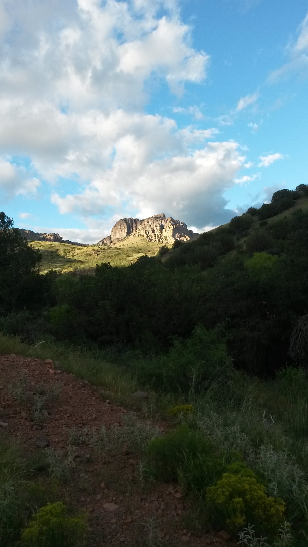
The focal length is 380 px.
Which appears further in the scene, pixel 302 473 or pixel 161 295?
pixel 161 295

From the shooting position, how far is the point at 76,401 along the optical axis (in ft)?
19.2

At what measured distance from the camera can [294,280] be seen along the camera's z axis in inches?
455

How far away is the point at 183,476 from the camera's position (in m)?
3.79

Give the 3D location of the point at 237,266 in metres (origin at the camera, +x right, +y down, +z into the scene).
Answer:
(3.55, -0.29, 16.15)

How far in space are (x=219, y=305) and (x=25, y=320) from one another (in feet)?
20.4

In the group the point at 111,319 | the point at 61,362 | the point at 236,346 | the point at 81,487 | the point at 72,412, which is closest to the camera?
the point at 81,487

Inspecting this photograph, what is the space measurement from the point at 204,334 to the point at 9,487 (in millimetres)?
6010

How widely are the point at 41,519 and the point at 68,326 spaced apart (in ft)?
35.1

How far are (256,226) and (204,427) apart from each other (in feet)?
128

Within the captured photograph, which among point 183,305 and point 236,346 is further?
point 183,305

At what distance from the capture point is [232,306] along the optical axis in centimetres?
1209

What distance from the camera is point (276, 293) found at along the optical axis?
11.6 m

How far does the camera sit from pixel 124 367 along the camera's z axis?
8.55 metres

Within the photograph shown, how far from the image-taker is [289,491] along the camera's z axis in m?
3.67

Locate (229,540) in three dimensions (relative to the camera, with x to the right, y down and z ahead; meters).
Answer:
(0.62, 2.22, 3.12)

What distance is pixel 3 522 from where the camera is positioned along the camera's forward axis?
10.0 feet

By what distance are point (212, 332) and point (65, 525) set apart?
6610 millimetres

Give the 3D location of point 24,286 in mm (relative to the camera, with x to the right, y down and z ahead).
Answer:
(-5858, 600, 17052)

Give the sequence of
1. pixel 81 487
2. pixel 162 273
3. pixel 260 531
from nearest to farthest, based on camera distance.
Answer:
pixel 260 531
pixel 81 487
pixel 162 273

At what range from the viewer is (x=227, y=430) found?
15.3 ft

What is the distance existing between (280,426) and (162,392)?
7.13 feet
